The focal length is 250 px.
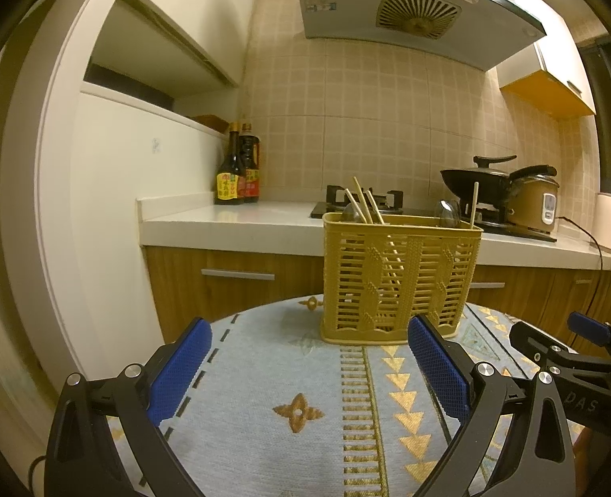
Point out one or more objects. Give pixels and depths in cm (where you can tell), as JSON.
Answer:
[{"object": "patterned tablecloth", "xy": [269, 385], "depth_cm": 20.8}, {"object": "white counter", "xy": [229, 224], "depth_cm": 39.6}, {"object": "yellow utensil basket", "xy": [399, 279], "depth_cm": 24.1}, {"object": "range hood", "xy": [418, 13]}]

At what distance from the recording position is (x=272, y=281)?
427 millimetres

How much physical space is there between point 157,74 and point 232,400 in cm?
97.8

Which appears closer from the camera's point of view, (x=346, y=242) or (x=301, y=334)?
(x=346, y=242)

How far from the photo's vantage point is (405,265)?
236 millimetres

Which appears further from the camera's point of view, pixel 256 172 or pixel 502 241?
pixel 256 172

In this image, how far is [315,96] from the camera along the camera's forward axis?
84.4cm

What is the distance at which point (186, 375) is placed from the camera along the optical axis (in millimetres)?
78

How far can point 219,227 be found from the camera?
15.72 inches

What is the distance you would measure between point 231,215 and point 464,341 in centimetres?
46.1

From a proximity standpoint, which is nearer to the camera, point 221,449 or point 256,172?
point 221,449

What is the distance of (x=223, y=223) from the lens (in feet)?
1.30

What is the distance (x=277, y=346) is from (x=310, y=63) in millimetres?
1027

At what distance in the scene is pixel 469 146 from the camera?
82.5 centimetres

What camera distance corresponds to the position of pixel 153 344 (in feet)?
1.49

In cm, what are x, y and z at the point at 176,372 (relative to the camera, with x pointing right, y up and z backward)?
(-4.7, -4.5, -7.2)

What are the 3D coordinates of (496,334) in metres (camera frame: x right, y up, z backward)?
(0.263, -0.119, -0.249)

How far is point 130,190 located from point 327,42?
0.95m
